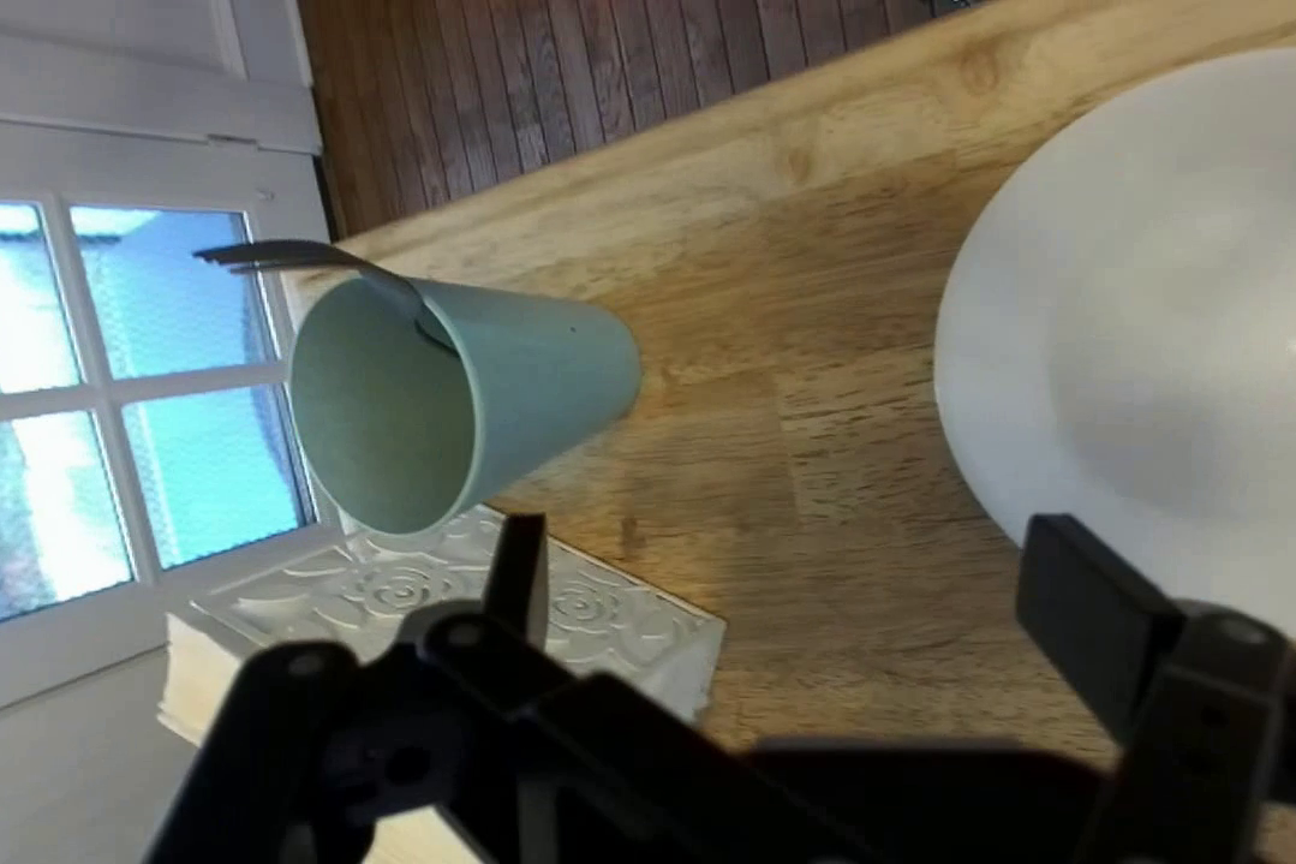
More than 5 inches wide: is that true of the cup? Answer yes or no. -> no
In terms of distance to the camera, which is greater: the fork or the cup? -> the cup
how long is the cup
No need to be exact. Write numbers in words. -> five inches
What's the length of the vector from the white plate located at (1162, 327) to the cup located at (430, 423)? No need to be exact. Write numbers in words. -> ten inches
